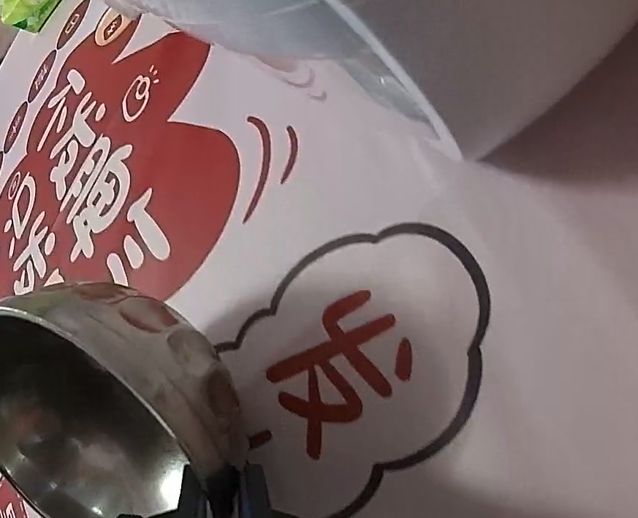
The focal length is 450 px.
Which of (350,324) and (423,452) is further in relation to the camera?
(350,324)

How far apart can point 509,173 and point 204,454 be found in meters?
0.113

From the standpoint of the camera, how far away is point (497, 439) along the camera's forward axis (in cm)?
10.6

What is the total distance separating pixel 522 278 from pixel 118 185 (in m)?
0.208

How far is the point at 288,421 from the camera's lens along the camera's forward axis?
14.1 cm

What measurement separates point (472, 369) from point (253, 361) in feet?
0.256

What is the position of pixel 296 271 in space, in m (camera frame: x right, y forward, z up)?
(-0.008, 0.154, -0.004)

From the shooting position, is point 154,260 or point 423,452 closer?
point 423,452

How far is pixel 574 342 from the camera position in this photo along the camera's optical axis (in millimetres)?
102

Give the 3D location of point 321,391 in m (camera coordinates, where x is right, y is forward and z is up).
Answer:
(0.001, 0.138, -0.042)

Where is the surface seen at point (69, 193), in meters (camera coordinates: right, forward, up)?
(-0.164, 0.269, 0.052)

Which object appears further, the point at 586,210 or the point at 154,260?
the point at 154,260

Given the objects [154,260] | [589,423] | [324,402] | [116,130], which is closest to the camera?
[589,423]

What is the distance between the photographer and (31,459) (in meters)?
0.129

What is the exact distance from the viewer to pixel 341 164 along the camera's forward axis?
15.3 centimetres

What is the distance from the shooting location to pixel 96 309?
0.103m

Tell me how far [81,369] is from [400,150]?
5.23 inches

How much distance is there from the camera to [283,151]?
0.555 feet

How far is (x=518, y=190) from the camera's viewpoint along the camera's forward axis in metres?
0.119

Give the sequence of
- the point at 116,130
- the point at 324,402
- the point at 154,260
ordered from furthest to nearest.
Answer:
the point at 116,130 > the point at 154,260 > the point at 324,402

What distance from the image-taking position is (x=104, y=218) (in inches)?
9.18

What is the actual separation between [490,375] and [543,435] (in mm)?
22

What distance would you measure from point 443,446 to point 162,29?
0.889ft
